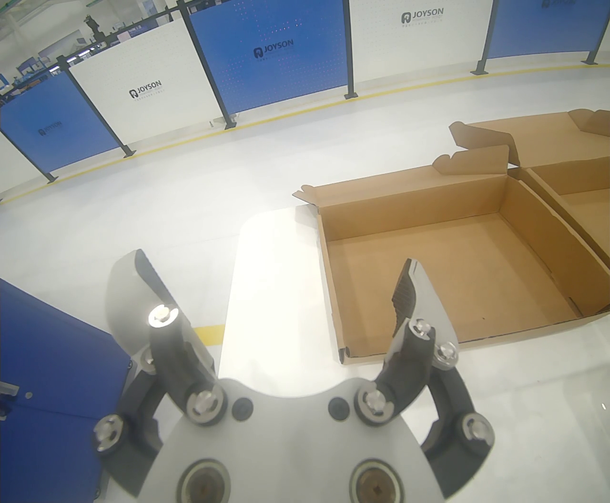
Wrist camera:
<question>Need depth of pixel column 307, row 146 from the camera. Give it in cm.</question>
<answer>Relative to the camera, pixel column 307, row 146 sits at a depth of 213.8 centimetres.</answer>
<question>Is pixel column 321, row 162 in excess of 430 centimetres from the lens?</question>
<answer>no</answer>
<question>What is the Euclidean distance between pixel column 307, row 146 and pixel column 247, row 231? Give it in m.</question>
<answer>The real-world distance between pixel column 307, row 146 and pixel column 247, row 231 is approximately 1.921 metres.</answer>
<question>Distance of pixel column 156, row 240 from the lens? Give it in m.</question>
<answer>In this image, the depth of pixel column 156, row 240 is roughly 1.704 metres.</answer>
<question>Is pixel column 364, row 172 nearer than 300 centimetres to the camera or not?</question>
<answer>yes</answer>
